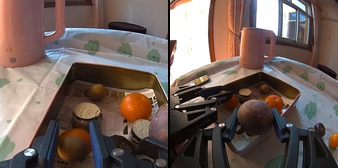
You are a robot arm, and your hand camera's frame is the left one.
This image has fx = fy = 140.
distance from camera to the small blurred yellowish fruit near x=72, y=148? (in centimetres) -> I'd say 13.2 cm.
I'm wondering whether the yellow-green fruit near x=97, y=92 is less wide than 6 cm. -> yes
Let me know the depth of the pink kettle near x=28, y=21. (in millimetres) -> Roughly 298 mm from the viewpoint.
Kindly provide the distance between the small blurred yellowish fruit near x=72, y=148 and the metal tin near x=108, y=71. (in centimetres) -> Roughly 15.5 cm.
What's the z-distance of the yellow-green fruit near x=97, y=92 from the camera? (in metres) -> The depth is 0.219 m.
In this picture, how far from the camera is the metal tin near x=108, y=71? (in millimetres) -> Its depth is about 244 mm.
